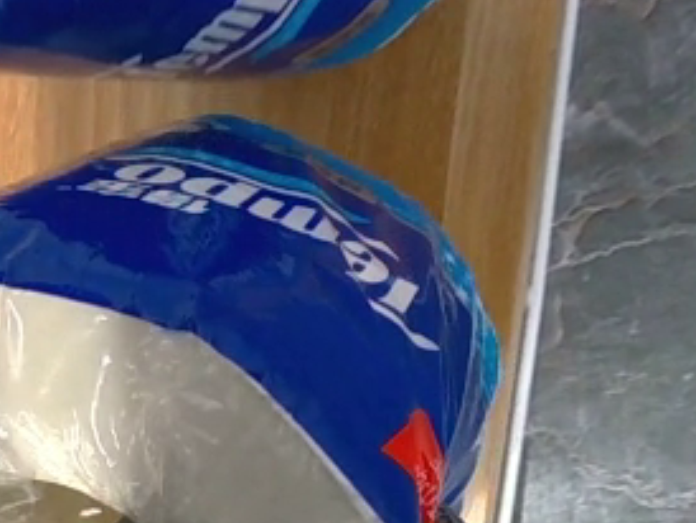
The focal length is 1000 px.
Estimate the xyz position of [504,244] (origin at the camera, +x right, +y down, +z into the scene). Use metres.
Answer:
(0.036, -0.003, 0.233)

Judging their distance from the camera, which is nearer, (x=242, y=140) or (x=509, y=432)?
(x=242, y=140)

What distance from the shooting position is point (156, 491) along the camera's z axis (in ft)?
0.385

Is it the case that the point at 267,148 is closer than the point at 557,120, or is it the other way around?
the point at 267,148

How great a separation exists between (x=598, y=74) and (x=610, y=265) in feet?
0.141

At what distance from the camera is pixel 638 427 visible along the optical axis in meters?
0.236

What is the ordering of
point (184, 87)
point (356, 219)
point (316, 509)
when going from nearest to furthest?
1. point (316, 509)
2. point (356, 219)
3. point (184, 87)

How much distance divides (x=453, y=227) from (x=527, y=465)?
0.209ft

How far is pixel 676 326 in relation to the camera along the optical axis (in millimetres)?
230

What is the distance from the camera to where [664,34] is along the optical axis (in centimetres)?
22.6

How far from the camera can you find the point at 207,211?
0.135 metres

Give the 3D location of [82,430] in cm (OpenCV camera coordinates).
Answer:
(-3.2, 2.0, 11.8)

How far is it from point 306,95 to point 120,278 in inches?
5.53

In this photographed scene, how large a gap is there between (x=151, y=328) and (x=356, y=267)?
3.6 cm

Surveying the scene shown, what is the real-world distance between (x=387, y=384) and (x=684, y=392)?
12.8cm

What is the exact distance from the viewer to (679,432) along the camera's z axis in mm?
232

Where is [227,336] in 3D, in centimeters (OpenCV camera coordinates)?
(-1.4, 0.9, 11.4)

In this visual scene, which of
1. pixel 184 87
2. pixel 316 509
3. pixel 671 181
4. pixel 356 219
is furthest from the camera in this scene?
pixel 184 87

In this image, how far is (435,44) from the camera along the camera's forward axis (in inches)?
9.26

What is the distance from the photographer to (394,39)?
240 millimetres

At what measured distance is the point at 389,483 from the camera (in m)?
0.116

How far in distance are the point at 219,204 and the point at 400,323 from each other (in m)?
0.030

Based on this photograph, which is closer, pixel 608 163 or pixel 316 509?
pixel 316 509
